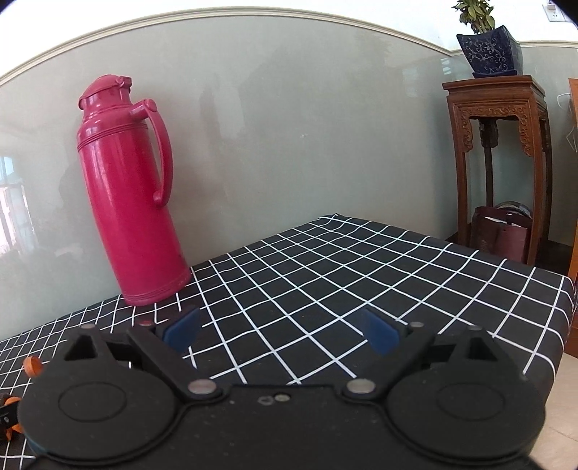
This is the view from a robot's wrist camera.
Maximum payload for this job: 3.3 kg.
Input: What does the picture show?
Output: A robot gripper's black fingers reach over a table with a black and white grid cloth, with a tall pink thermos jug on it and a potted plant on a carved wooden stand behind.
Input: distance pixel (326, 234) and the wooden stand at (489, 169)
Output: 83 cm
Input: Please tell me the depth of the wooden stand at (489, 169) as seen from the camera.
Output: 80 cm
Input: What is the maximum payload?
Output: The maximum payload is 3.3 kg.
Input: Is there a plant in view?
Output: Yes, at the top right.
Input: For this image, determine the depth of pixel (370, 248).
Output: 41 cm
